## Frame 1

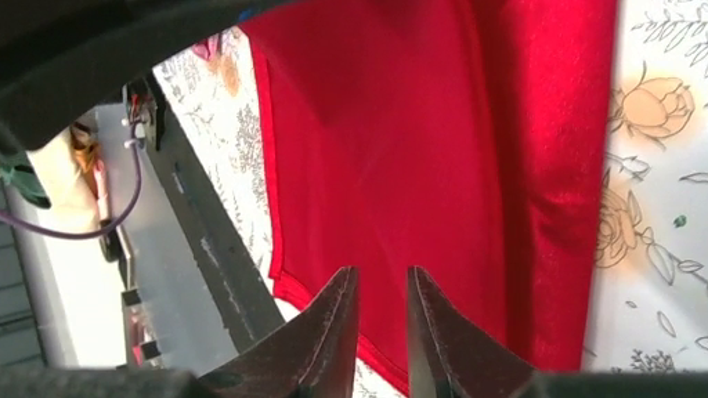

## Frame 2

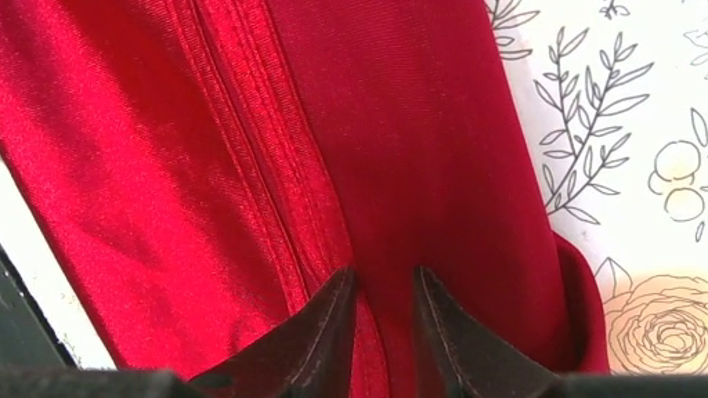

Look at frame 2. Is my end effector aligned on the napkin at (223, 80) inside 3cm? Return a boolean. False
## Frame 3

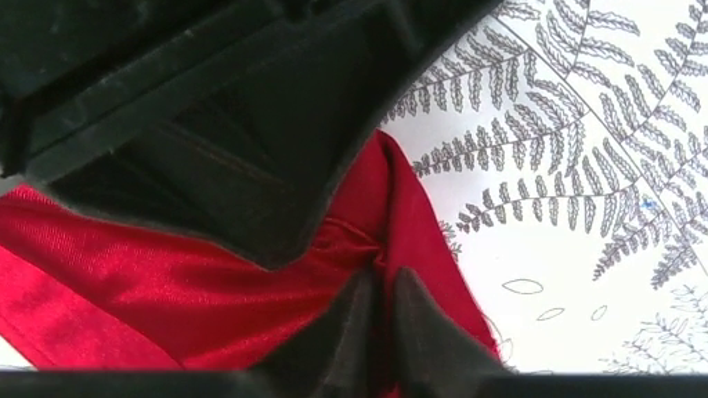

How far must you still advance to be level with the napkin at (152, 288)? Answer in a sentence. Moving straight along its axis, the tool tip reaches the level of the napkin at (152, 288) after 0.6cm.
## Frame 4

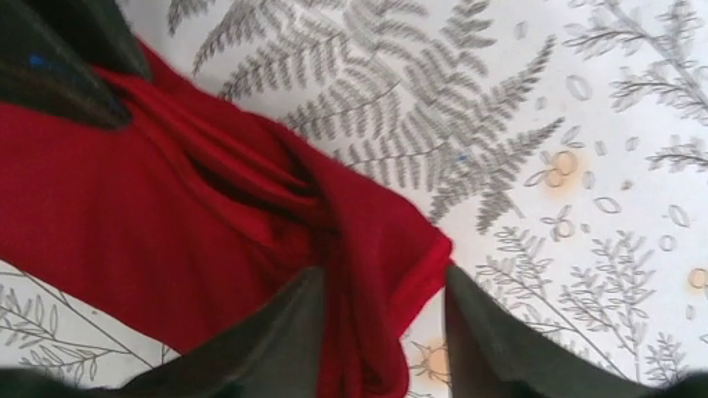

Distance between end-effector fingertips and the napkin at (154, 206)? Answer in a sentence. From the fingertips, the distance to the napkin at (154, 206) comes to 7.3cm.
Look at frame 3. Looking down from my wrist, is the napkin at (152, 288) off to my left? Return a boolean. True
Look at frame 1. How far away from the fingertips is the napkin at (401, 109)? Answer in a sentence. From the fingertips, the distance to the napkin at (401, 109) comes to 9.1cm.
